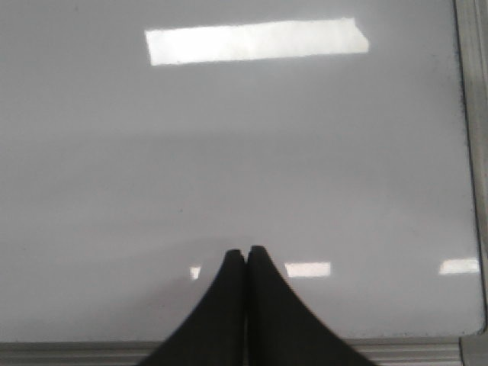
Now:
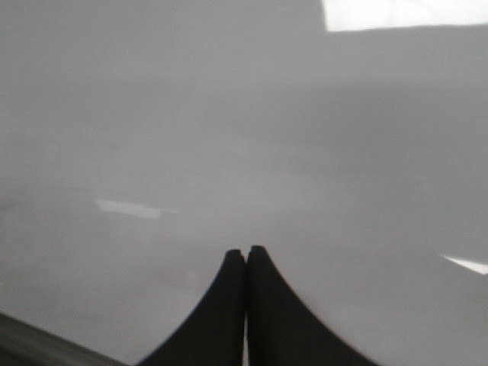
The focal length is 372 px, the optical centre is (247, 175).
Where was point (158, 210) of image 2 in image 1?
out of view
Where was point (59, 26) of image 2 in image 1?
out of view
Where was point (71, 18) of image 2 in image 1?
out of view
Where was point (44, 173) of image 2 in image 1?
out of view
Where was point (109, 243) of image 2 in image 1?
out of view
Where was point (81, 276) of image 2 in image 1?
out of view
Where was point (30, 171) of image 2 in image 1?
out of view
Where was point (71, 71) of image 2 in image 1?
out of view
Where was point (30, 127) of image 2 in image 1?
out of view
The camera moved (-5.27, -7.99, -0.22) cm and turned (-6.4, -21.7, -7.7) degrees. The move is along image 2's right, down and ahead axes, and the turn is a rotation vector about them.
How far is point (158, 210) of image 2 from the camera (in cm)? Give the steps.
In image 1: out of view, so can't triangulate
Depth by eye ~ 20.4 cm
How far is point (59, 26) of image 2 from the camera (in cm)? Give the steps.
In image 1: out of view, so can't triangulate
Depth by eye ~ 22.5 cm
